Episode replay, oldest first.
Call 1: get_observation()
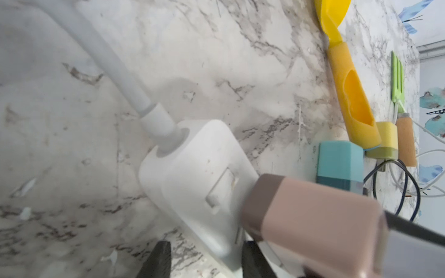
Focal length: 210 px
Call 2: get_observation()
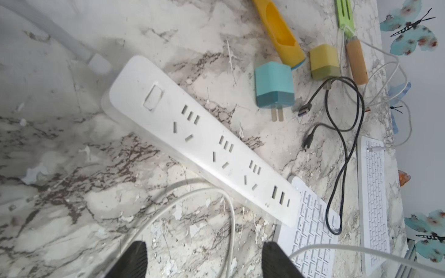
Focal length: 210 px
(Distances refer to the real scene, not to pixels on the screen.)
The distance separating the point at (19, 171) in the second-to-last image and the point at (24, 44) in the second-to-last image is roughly 41 mm.
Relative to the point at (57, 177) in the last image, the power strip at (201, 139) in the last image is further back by 42 mm.
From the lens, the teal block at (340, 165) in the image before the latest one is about 189 mm away.
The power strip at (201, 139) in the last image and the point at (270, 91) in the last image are 105 mm apart.
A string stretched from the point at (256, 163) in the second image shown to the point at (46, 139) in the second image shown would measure 166 mm.
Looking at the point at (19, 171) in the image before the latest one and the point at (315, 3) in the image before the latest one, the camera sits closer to the point at (19, 171) in the image before the latest one.
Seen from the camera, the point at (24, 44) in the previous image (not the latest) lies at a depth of 64 mm.
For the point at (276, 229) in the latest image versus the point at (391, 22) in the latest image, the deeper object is the point at (391, 22) in the latest image.
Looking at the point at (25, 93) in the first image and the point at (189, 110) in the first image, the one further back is the point at (189, 110) in the first image.
